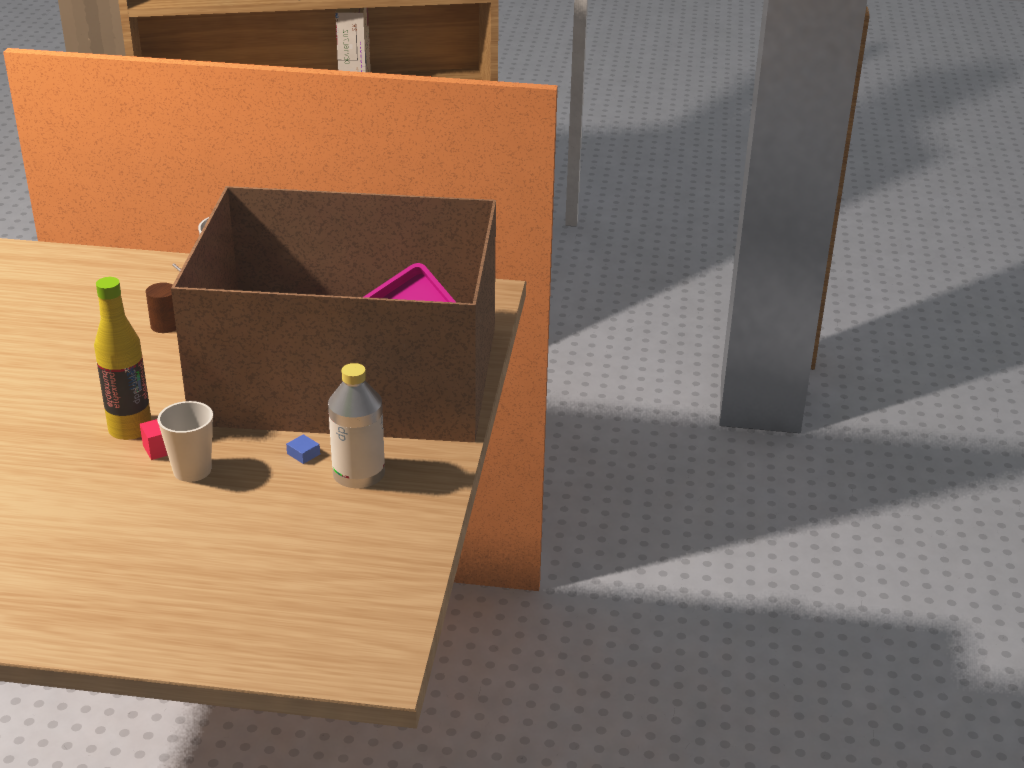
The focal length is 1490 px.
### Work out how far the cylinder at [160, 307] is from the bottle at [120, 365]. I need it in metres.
0.3

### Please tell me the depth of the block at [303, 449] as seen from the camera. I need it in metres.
2.0

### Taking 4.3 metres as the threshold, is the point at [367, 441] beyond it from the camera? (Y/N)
N

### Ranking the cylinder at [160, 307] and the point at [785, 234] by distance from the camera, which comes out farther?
point at [785, 234]

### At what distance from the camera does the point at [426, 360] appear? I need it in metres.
2.0

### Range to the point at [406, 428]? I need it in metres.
2.0

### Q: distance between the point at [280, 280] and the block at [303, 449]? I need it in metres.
0.4

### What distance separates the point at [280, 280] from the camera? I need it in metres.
2.3

